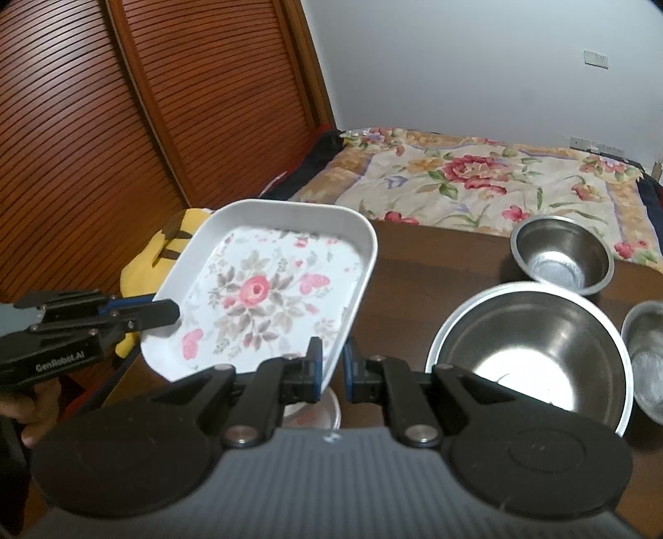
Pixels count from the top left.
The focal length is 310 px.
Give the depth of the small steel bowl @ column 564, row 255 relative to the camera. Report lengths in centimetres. 28.3 centimetres
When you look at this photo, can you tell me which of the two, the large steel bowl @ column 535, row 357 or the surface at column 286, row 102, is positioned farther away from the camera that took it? The surface at column 286, row 102
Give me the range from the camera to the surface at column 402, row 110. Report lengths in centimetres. 186.0 centimetres
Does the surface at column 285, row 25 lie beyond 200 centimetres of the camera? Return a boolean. False
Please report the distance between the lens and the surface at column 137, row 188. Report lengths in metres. 0.700 metres
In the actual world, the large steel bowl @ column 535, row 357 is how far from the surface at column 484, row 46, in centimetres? 189.0 centimetres
